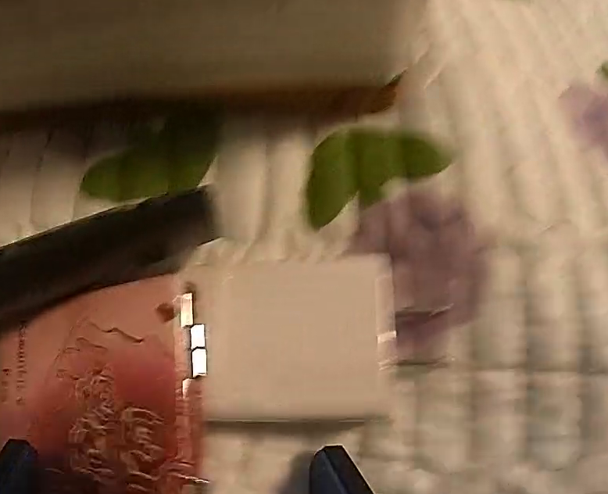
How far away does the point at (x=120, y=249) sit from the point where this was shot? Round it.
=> Approximately 11 cm.
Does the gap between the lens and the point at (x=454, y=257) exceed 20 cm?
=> No.
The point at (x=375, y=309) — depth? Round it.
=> Approximately 11 cm.
